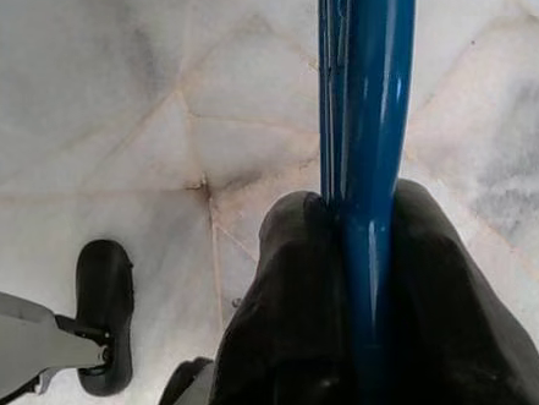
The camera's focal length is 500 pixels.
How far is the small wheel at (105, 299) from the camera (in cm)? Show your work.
Real size ≈ 18.8 cm
Edges: (105, 240), (105, 395)
Apparent size = 395 - 240 = 155 px
Depth = focal length × real size / apparent size = 500 × 18.8 / 155 = 60.6 cm
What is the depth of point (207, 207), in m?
0.637
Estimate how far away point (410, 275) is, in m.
0.064
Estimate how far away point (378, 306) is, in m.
0.065
